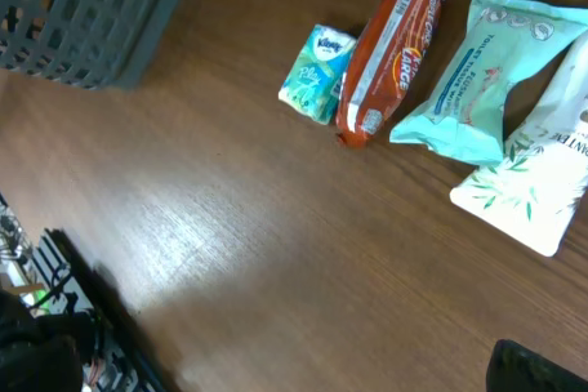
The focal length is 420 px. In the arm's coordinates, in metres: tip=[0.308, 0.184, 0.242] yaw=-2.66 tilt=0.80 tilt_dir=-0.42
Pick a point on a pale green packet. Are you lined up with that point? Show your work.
Pale green packet: pixel (522, 30)
Where the gripper would land if it went straight down: (469, 304)
Gap right in the picture ≈ 0.052 m
Gap up in the picture ≈ 0.177 m
Picture right, in the arm's axes = (cos(yaw), sin(yaw)) = (cos(-2.66), sin(-2.66)) = (-0.886, -0.463)
Picture up, in the arm's axes = (-sin(yaw), cos(yaw)) = (0.463, -0.886)
Move = gap right * picture right + gap up * picture up = 0.052 * (-0.886, -0.463) + 0.177 * (0.463, -0.886) = (0.036, -0.181) m
Target = tip + move = (0.308, 0.184) + (0.036, -0.181) = (0.344, 0.003) m
Distance to move = sqrt(0.036^2 + (-0.181)^2) = 0.185 m
Lined up (within 0.02 m)? 0.185 >= 0.02, so no
